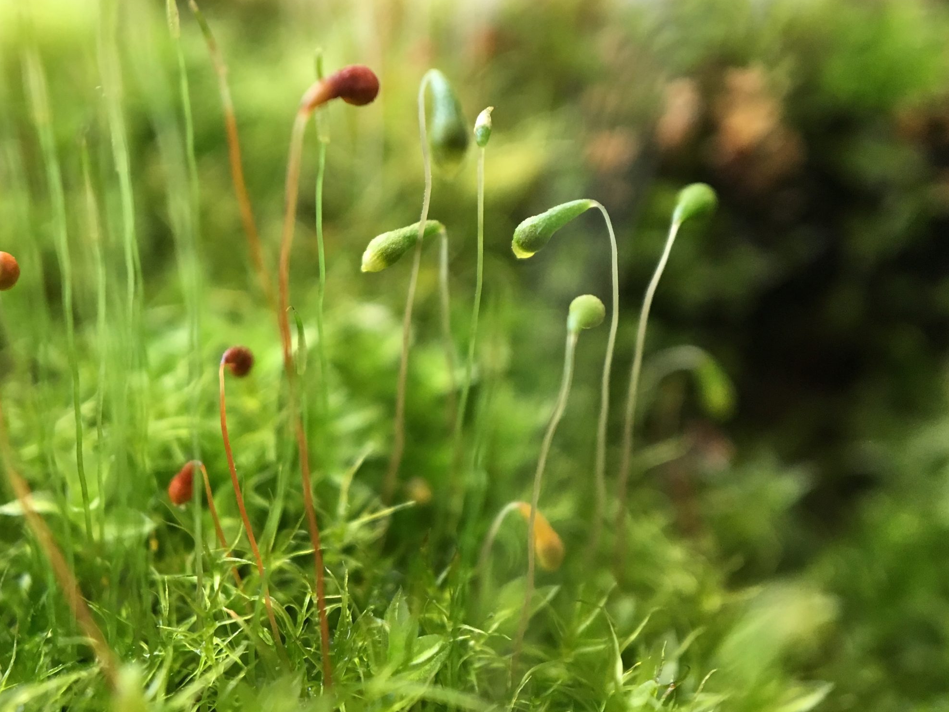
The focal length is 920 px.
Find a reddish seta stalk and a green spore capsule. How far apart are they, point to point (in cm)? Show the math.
Reddish seta stalk: at (316, 95), depth: about 2.9 cm
Green spore capsule: at (446, 122), depth: about 2.8 cm
Offset in the image plane: about 0.4 cm
Depth offset = 2.9 - 2.8 = 0.1 cm
Distance = sqrt(offset in the image plane^2 + depth offset^2) = sqrt(0.4^2 + 0.1^2) = 0.4 cm
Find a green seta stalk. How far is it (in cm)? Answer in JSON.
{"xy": [439, 153], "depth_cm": 2.9}
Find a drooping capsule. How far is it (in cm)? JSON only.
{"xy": [546, 227], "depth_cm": 3.0}
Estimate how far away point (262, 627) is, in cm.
3.2
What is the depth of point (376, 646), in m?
0.031
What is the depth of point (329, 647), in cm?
3.2
